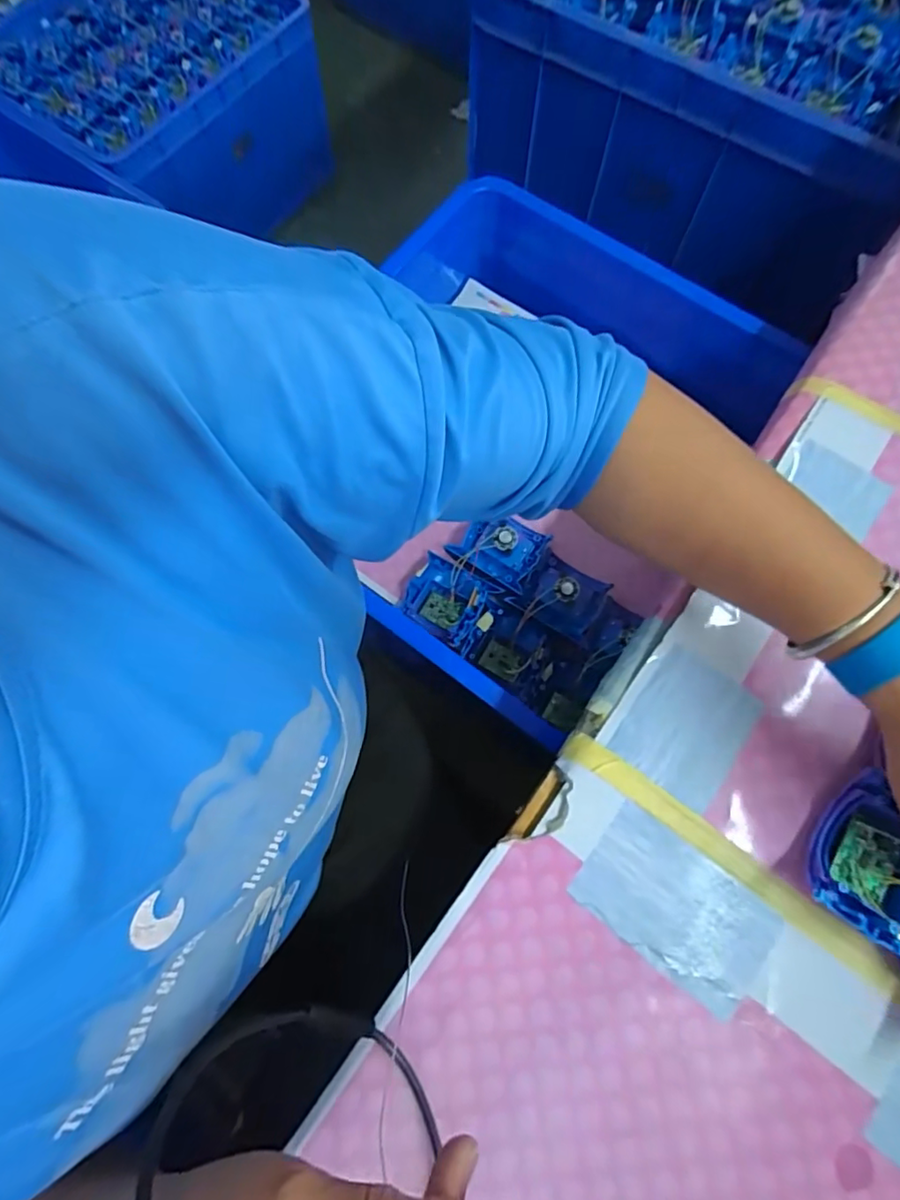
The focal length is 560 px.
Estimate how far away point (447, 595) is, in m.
0.579
